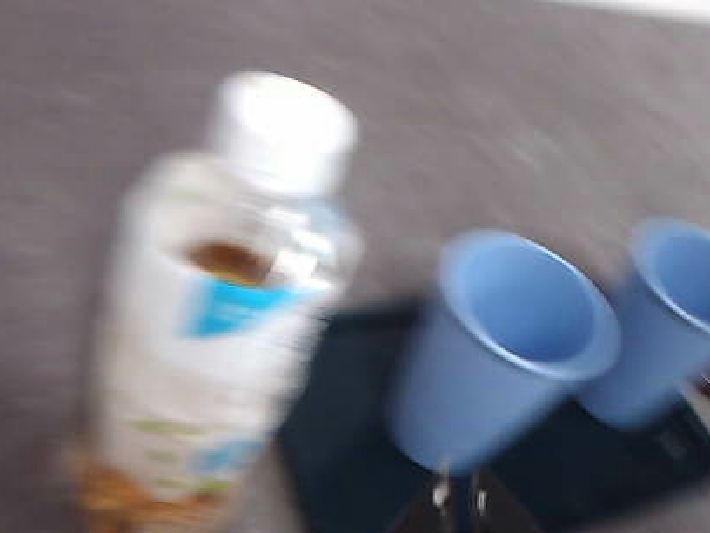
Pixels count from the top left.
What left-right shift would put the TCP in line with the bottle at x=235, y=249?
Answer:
left 6.5 centimetres
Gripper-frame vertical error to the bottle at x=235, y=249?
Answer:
up 0.8 centimetres
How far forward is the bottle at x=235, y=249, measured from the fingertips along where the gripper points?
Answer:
10.9 centimetres
